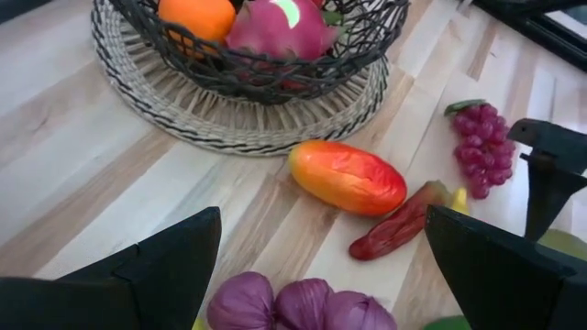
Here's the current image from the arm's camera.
- Which has the larger depth value, pixel <193, 224> or pixel <31, 174>?
- Pixel <31, 174> is deeper.
- From where this photo was taken, how far away is pixel <485, 32>? Answer in cm.
- 53.9cm, roughly.
- Find the depth of pixel <248, 170>. Answer in cm.
- It's roughly 30.3cm from the lens.
- In the actual world, pixel <177, 246> is how far from pixel <198, 155>? Answer in cm.
- About 23.4cm.
